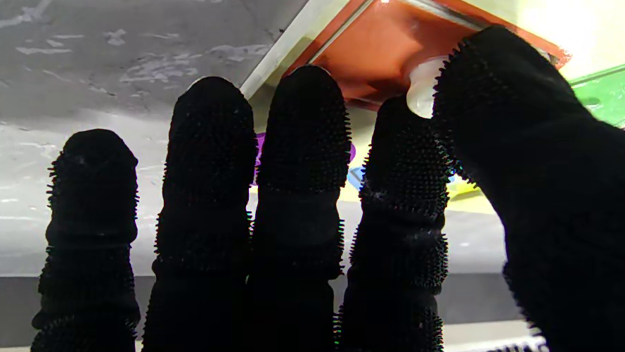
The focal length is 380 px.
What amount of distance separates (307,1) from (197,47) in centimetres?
2.6

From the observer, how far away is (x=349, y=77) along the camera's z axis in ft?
0.31

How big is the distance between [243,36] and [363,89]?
36 mm

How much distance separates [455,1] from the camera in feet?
0.24

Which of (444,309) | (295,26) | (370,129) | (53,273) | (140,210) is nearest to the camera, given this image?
(295,26)

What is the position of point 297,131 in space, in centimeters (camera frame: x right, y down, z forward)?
(-0.4, -1.0, 8.9)

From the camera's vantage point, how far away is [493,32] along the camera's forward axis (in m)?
0.08

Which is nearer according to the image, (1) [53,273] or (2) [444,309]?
(1) [53,273]

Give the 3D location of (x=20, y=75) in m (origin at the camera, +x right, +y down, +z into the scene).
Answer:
(-0.067, -0.023, 0.080)

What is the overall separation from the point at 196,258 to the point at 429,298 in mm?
63

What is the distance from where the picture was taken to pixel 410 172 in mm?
103

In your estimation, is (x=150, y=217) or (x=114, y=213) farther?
(x=150, y=217)

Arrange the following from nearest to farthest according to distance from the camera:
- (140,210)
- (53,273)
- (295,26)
(295,26) → (53,273) → (140,210)

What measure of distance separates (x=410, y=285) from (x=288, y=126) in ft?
0.18

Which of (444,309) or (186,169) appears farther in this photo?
(444,309)

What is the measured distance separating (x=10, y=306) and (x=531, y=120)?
0.42m

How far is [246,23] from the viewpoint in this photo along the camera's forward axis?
0.246 ft

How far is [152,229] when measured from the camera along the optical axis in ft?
0.77

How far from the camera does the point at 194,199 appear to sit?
3.58 inches

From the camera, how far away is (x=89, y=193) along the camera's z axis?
0.10 m

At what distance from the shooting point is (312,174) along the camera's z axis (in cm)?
9.3

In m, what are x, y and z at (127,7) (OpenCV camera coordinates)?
(-0.034, -0.031, 0.066)
